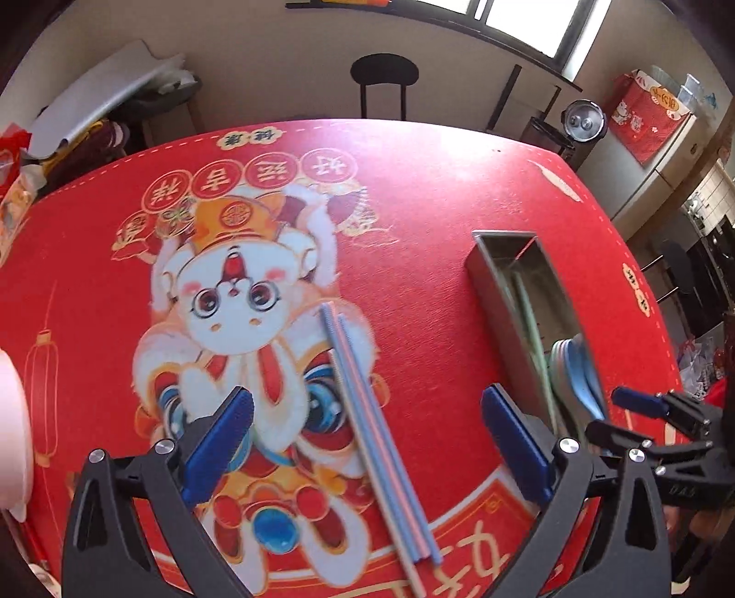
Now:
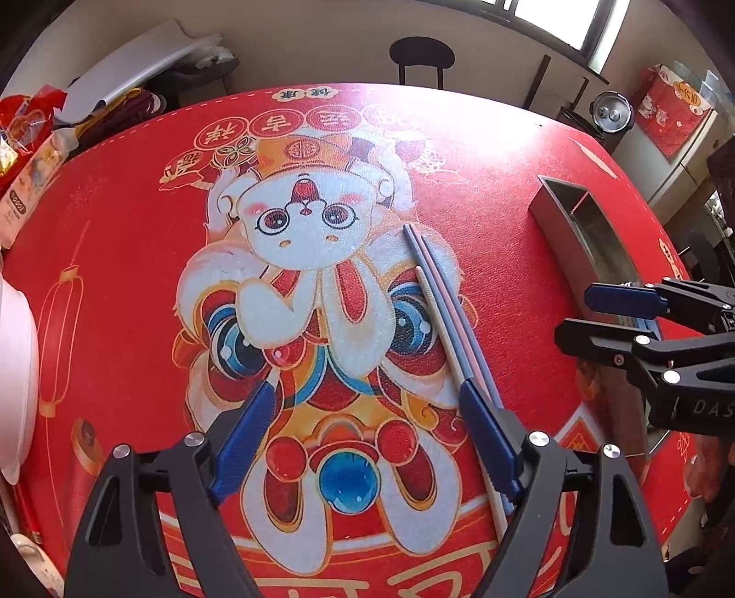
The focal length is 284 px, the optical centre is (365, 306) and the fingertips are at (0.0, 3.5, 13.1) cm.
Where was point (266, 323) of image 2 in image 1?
[203, 404]
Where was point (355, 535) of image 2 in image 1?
[285, 569]
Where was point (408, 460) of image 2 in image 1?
[322, 517]
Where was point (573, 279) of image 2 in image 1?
[502, 343]
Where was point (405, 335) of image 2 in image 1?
[317, 415]
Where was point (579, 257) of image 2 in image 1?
[507, 324]
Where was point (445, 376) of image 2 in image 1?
[353, 451]
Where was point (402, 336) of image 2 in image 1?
[314, 417]
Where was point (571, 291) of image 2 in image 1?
[500, 354]
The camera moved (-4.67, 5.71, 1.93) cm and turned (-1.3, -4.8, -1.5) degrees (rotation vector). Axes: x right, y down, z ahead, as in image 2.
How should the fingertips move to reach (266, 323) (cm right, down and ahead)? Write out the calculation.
Same point in image 1: (203, 404)
Lens distortion: too large to triangulate
Estimated depth ≈ 17.7 cm
Right of the camera ≈ -6.4 cm
Down from the camera ≈ 1.1 cm
From the fingertips = (right, down, depth) − fingertips = (-6.4, 1.1, 17.7) − (0.0, 3.5, 13.1) = (-6.4, -2.4, 4.6) cm
Between the fingers? no
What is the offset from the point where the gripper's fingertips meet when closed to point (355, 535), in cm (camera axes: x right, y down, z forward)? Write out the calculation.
Same point in image 1: (285, 569)
Lens distortion: too large to triangulate
Estimated depth ≈ 12.4 cm
Right of the camera ≈ -0.5 cm
Down from the camera ≈ 13.2 cm
From the fingertips = (right, down, depth) − fingertips = (-0.5, 13.2, 12.4) − (0.0, 3.5, 13.1) = (-0.5, 9.7, -0.7) cm
Between the fingers? no
